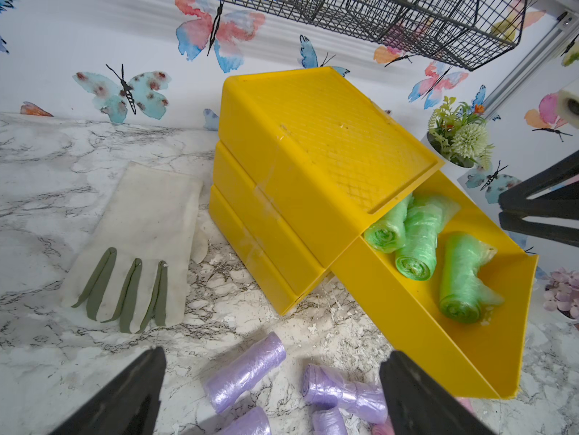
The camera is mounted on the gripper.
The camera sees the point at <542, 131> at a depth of 0.679 m.
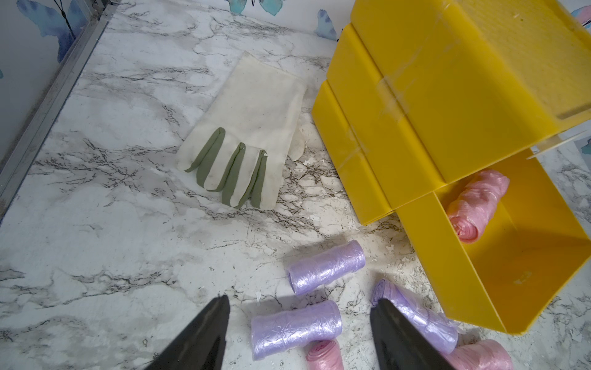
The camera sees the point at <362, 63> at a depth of 0.222 m.
